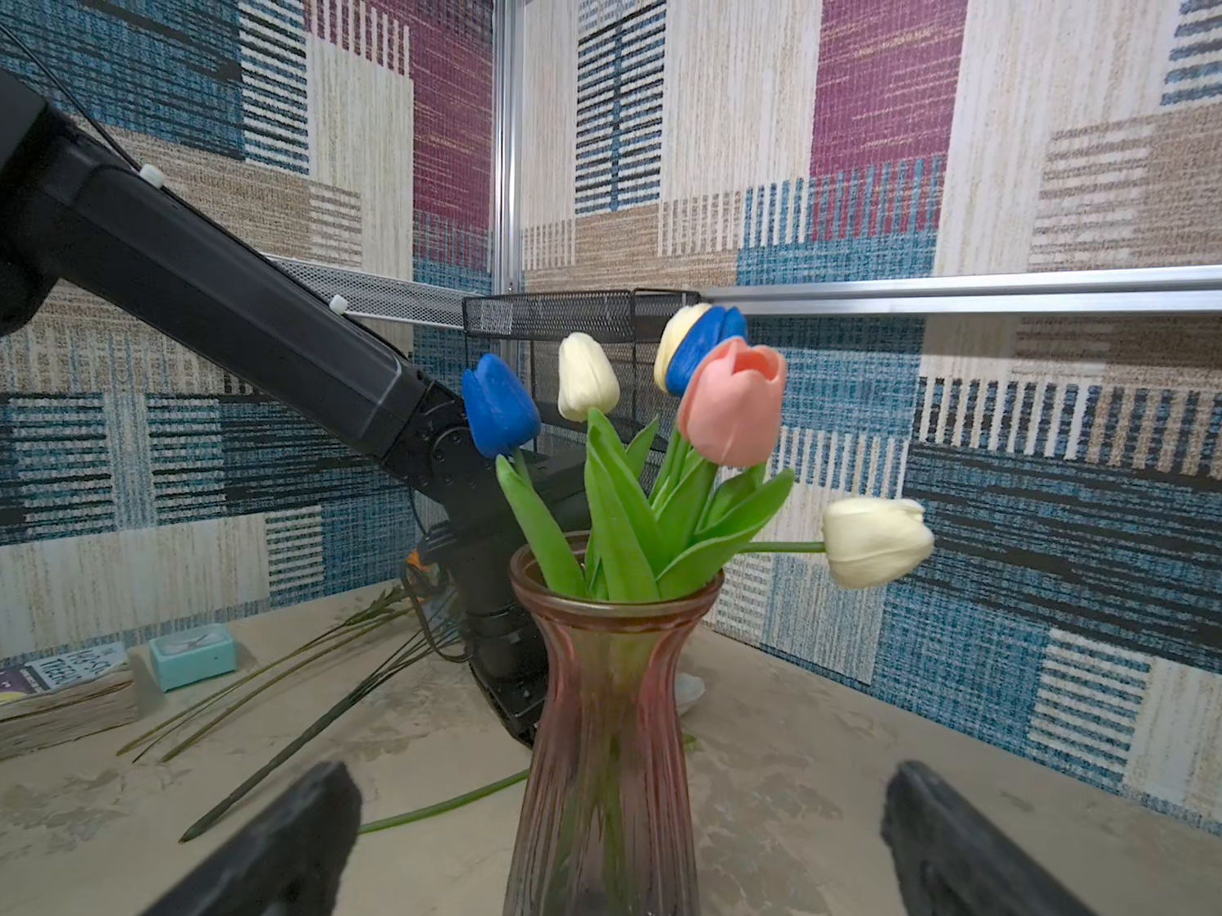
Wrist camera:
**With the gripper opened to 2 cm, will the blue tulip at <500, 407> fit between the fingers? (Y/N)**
N

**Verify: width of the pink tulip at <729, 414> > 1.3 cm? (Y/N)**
Y

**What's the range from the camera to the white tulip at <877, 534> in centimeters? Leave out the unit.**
22.3

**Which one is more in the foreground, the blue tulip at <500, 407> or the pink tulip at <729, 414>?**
pink tulip

